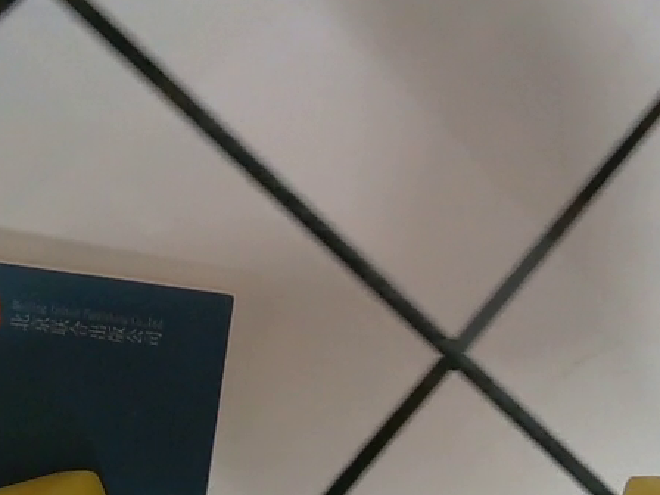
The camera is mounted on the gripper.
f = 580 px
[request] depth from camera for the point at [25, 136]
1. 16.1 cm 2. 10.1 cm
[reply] 2. 10.1 cm
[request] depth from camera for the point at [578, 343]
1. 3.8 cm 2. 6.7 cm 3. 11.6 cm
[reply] 3. 11.6 cm
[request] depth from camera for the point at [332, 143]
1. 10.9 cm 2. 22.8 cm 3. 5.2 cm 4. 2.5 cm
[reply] 1. 10.9 cm
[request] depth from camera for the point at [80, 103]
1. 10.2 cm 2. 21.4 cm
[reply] 1. 10.2 cm
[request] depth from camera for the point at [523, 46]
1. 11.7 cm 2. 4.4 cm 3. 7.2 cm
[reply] 1. 11.7 cm
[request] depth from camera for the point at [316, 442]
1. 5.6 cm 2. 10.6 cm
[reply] 2. 10.6 cm
